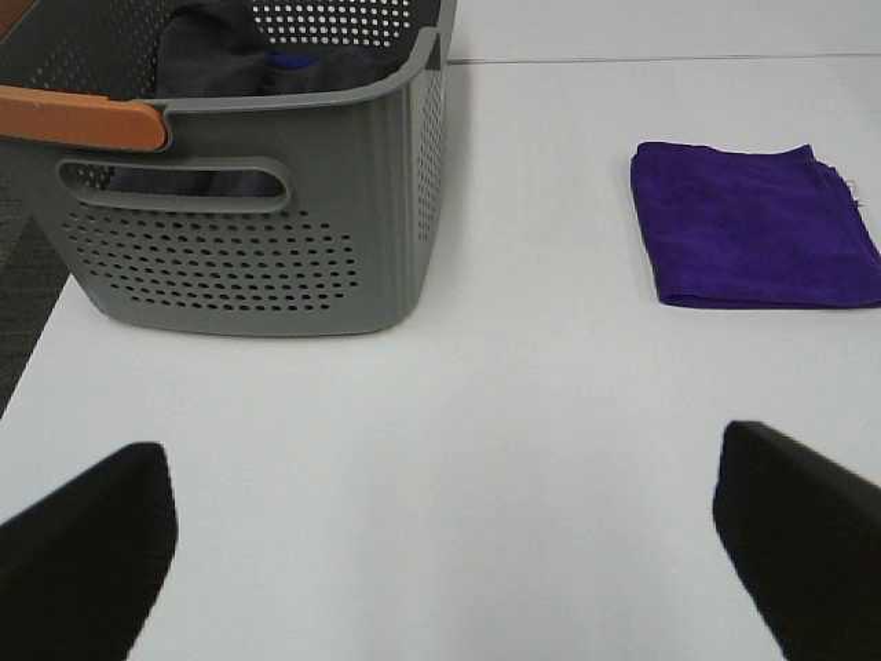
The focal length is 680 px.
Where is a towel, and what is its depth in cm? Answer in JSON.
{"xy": [750, 227], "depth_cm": 47.3}
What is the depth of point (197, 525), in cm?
34.5
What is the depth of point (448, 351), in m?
0.417
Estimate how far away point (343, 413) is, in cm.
38.8
